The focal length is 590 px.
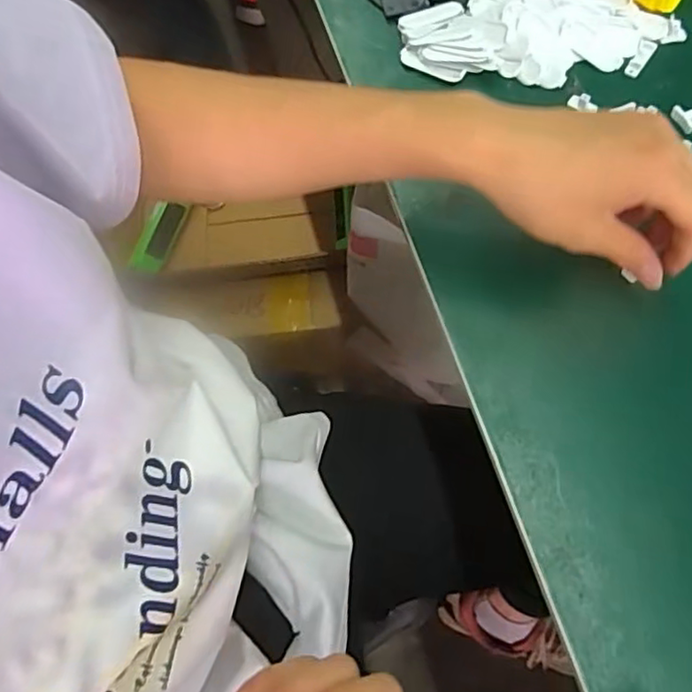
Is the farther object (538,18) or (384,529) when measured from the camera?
(384,529)

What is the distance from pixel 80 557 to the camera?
0.282 m

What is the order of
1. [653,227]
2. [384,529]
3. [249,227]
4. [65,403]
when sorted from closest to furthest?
[65,403] < [653,227] < [384,529] < [249,227]

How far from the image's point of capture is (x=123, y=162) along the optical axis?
310 millimetres

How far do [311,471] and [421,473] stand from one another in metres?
0.160

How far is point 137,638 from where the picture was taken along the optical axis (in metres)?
0.288

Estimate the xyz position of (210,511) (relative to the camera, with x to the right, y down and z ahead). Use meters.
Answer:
(-0.063, 0.080, 0.320)

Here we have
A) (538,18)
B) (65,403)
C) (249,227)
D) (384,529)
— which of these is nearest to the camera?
(65,403)

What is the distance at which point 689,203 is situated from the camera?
0.841 ft

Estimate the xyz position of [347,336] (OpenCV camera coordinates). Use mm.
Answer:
(11, -21, 908)

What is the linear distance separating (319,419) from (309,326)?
0.491 metres

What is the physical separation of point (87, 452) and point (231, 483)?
3.31 inches

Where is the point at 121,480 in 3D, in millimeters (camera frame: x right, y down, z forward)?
(-99, 59, 301)

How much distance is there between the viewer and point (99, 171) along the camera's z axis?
292 millimetres

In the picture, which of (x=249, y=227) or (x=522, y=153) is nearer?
(x=522, y=153)

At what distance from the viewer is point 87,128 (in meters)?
0.288

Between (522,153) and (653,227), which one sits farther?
(653,227)

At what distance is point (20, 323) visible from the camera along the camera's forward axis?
0.228 m

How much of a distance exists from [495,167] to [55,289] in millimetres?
190

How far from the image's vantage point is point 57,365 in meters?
0.244

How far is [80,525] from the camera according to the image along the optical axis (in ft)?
0.923

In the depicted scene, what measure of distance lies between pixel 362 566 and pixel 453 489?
0.326 ft

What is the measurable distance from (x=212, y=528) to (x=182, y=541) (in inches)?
0.56
